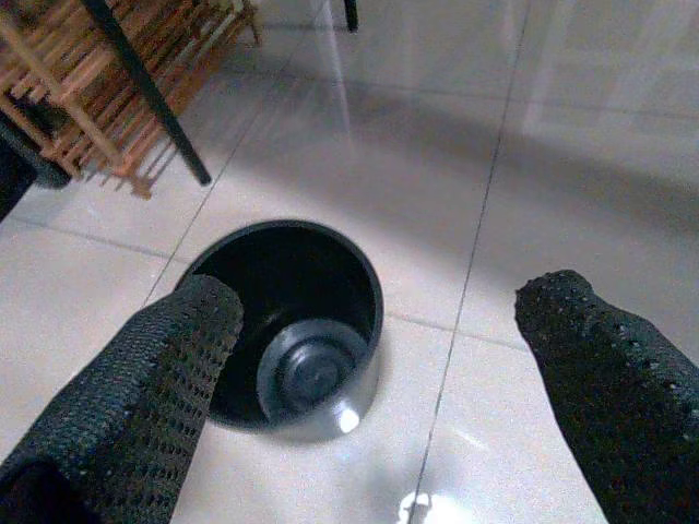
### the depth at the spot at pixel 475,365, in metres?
~0.675 m

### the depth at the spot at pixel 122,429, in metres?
~0.058 m

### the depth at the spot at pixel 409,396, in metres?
~0.668 m

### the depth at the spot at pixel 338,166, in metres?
~0.899 m

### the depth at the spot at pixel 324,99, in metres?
~0.995 m

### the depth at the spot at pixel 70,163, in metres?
~0.939 m

